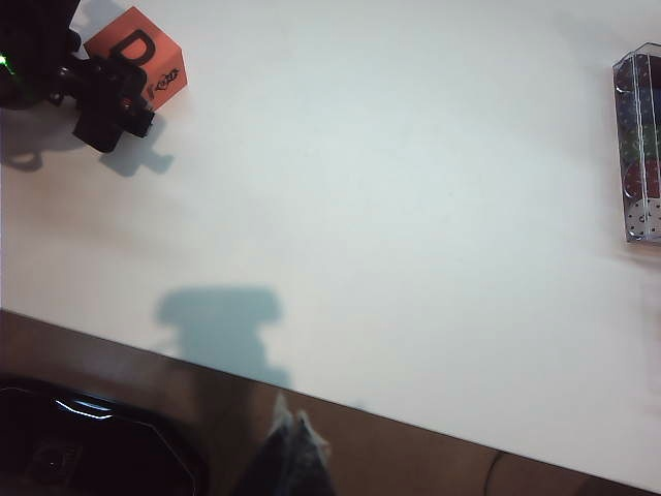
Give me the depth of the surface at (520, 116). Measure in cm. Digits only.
49.1
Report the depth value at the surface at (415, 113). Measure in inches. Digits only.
18.3
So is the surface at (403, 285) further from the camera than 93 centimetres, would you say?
No.
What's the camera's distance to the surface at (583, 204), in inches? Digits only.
19.2
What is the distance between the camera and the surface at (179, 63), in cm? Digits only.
38.4
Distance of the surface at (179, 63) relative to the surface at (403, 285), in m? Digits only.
0.267
